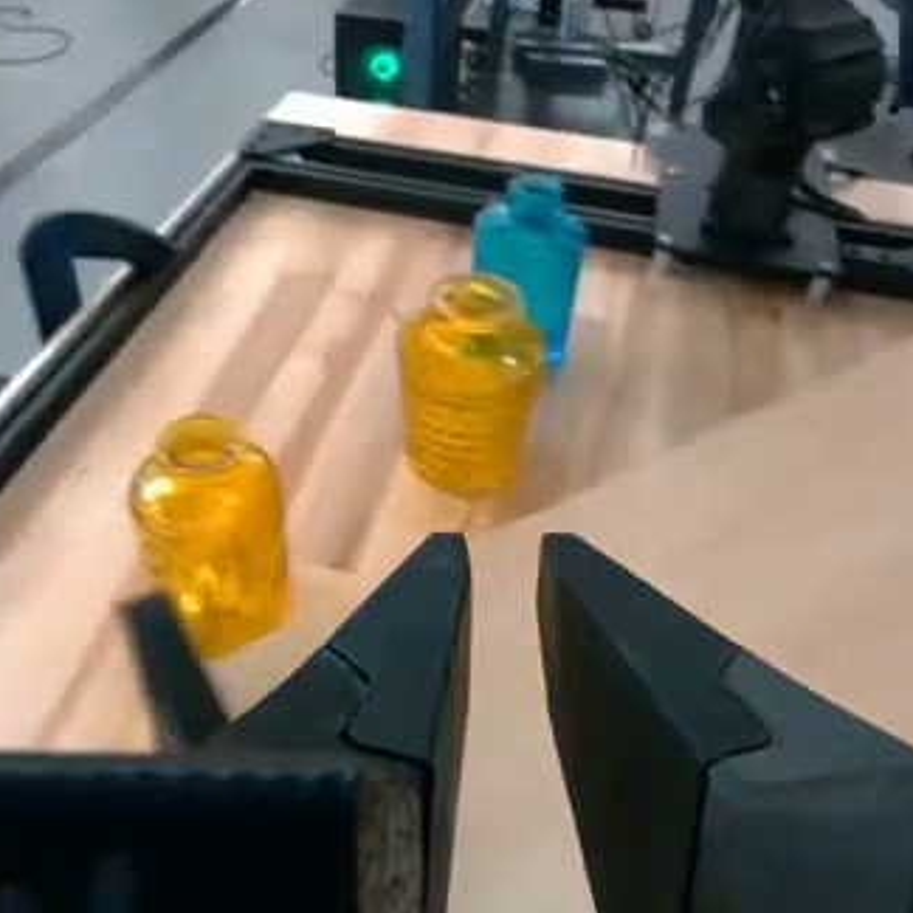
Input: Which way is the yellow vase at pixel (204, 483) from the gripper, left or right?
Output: left
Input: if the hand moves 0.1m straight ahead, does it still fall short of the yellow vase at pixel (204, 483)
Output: yes
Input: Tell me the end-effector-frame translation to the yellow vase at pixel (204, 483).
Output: left by 0.098m, down by 0.088m, forward by 0.223m
